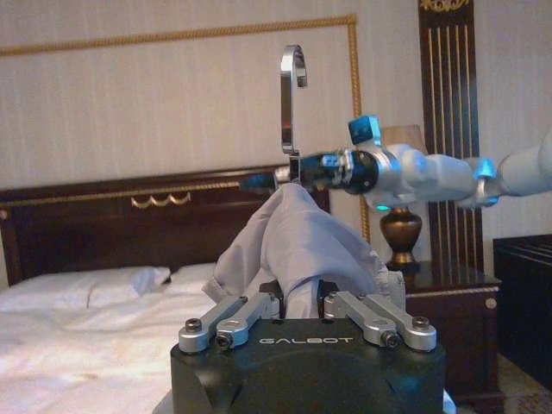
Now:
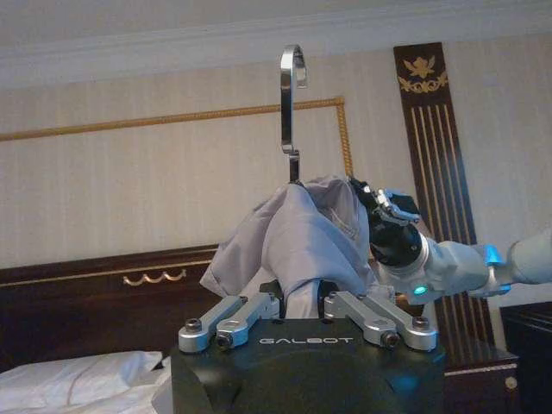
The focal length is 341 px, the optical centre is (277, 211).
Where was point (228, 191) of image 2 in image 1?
[232, 116]
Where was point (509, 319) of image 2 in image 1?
[500, 249]
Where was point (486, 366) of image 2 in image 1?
[469, 288]
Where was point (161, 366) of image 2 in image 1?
[170, 281]
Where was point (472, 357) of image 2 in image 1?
[459, 279]
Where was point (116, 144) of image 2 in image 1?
[115, 63]
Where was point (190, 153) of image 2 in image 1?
[192, 75]
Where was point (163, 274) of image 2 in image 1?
[169, 197]
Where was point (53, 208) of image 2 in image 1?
[58, 129]
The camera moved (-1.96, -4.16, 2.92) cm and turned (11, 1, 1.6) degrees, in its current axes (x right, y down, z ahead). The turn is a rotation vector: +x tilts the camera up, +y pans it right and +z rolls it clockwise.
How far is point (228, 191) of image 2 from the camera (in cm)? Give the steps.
In image 1: (232, 116)
Lens distortion: small
With the camera's turn undone = (232, 116) rotated by (-11, -1, -1.6) degrees = (226, 185)
Disparity in y = 185 - 191 = -6 px, too small to triangulate
Depth ≈ 200.1 cm
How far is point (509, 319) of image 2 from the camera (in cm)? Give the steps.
In image 1: (500, 249)
Lens distortion: small
With the camera's turn undone = (500, 249) rotated by (-11, -1, -1.6) degrees = (502, 310)
Disparity in y = 310 - 319 = -9 px, too small to triangulate
Depth ≈ 183.5 cm
